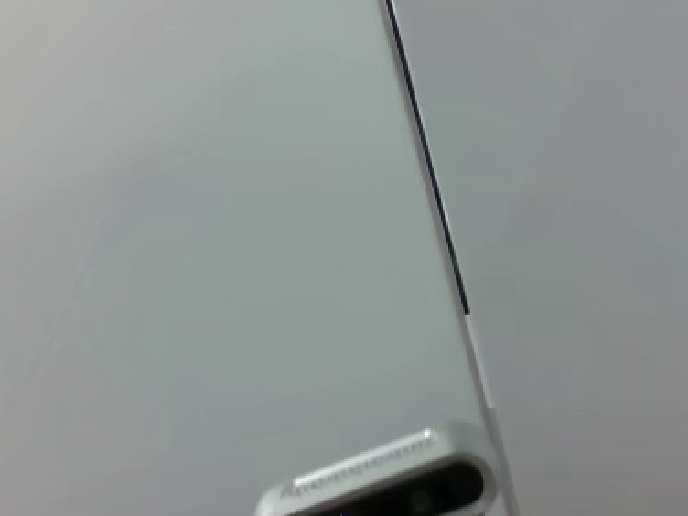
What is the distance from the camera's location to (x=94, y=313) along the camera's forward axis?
2.574 feet

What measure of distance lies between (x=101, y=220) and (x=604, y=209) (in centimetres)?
34.9

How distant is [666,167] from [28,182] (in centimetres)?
44.7

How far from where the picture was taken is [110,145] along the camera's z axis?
79.7 centimetres

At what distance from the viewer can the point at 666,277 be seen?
2.379 feet

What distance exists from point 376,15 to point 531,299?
0.723 feet

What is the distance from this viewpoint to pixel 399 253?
2.459ft

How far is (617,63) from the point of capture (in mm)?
740

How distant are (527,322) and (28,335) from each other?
0.353 m

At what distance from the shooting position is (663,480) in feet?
2.337

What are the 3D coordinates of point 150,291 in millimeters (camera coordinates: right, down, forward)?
(-135, 24, 777)

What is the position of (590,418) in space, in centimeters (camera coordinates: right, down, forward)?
(16.1, 10.5, 72.1)

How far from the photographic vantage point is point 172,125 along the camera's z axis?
2.583 feet

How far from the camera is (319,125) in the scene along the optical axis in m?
0.767

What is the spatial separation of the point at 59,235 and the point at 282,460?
0.754 ft

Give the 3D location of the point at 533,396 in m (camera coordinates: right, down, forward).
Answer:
(0.125, 0.091, 0.727)

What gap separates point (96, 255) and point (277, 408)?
0.563ft

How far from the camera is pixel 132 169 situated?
2.594 ft
